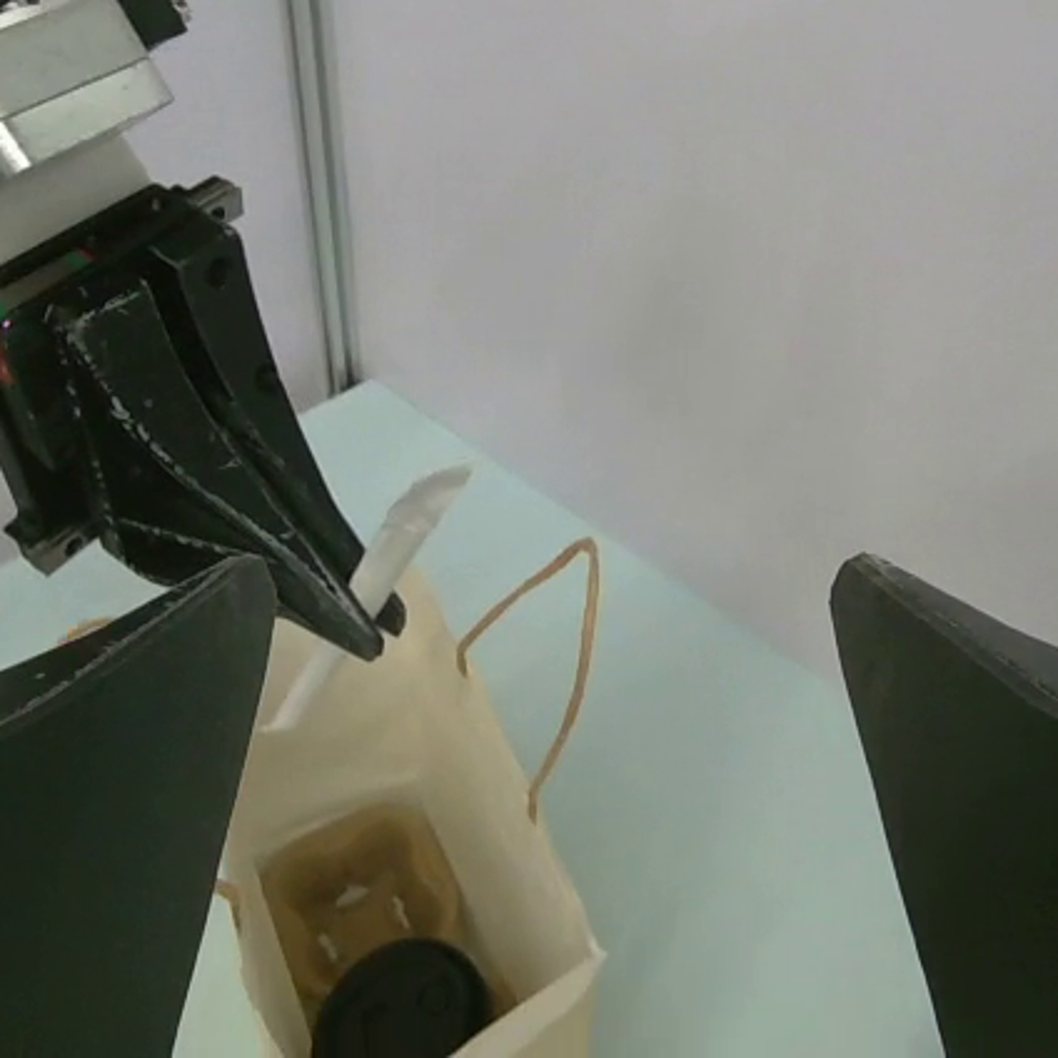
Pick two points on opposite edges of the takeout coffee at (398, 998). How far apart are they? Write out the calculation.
Real span ~ 7.8 cm
Edge pixels: (328, 998), (490, 998)
Apparent span = 490 - 328 = 162 px
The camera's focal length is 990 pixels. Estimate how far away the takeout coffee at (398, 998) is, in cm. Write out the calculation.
Depth = focal length * real span / apparent span = 990 * 7.8 / 162 = 47.7 cm
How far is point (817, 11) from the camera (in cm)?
53.5
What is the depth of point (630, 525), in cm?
84.5
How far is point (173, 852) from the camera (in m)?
0.114
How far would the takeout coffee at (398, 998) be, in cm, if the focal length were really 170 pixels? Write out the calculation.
Depth = focal length * real span / apparent span = 170 * 7.8 / 162 = 8.2 cm
